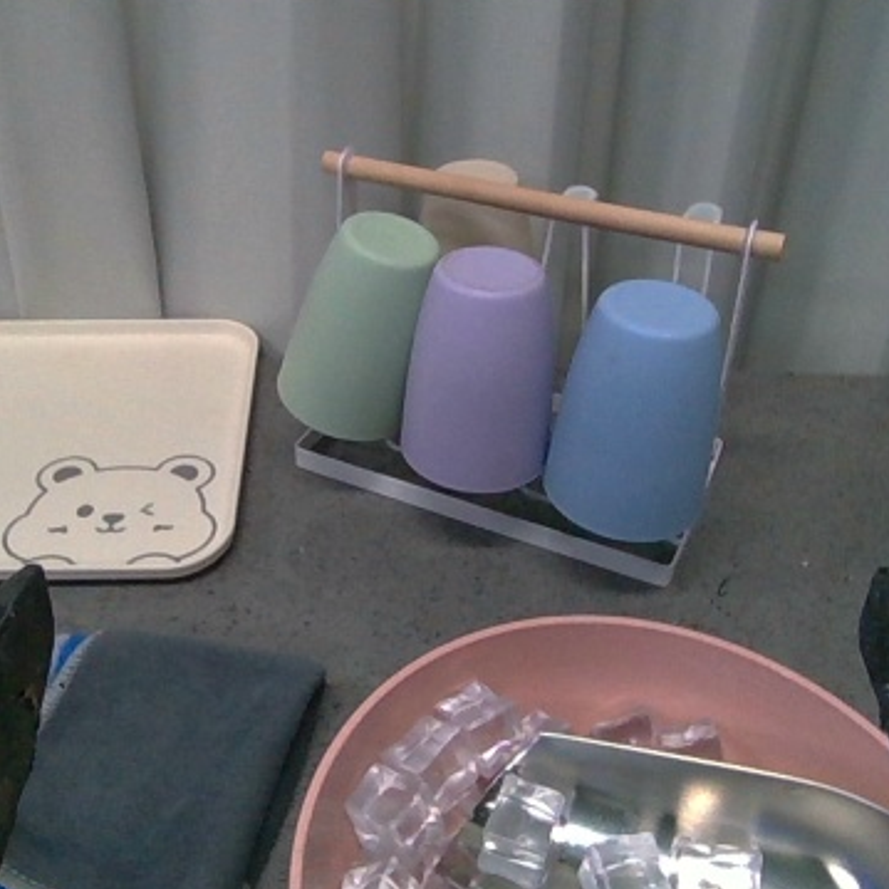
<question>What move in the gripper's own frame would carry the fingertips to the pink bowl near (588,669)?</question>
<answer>right by 7.6 centimetres, down by 20.4 centimetres and forward by 18.1 centimetres</answer>
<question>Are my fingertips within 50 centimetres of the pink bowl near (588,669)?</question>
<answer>yes</answer>
